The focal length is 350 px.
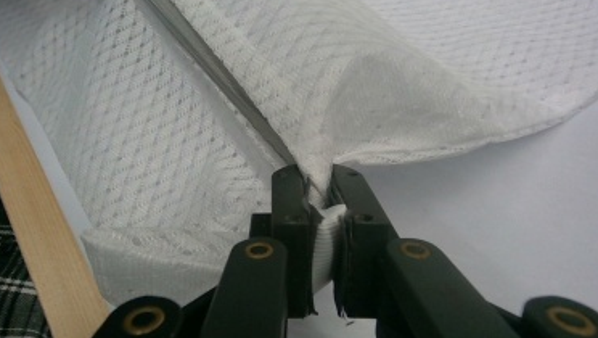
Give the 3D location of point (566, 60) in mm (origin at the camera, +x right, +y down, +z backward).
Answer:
(134, -54, -180)

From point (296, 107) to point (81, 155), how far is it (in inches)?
4.62

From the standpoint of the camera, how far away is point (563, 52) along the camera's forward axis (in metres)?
0.183

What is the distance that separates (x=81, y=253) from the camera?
0.163m

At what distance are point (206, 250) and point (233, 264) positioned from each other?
0.051m

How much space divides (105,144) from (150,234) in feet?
0.213

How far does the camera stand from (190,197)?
141mm

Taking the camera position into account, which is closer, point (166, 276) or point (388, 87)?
point (166, 276)

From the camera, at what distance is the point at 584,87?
174 mm

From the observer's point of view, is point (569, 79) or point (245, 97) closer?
point (245, 97)

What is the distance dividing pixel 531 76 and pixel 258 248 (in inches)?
6.83

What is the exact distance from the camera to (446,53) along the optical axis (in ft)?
0.617

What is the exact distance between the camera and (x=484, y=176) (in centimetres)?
16.3

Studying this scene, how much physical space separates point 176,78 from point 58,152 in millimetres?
78

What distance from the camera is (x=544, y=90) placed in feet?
0.569

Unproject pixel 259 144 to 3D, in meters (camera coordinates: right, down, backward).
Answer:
(-0.015, -0.009, -0.133)

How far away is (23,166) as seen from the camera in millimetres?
185

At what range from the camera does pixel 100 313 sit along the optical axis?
0.151 meters

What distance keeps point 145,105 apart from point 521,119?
0.176m

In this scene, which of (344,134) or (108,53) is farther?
(108,53)

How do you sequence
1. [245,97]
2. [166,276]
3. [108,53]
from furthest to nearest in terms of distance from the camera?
1. [108,53]
2. [245,97]
3. [166,276]

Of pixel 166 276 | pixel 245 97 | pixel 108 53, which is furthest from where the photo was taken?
pixel 108 53

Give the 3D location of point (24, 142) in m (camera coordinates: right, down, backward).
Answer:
(-0.156, -0.015, -0.191)
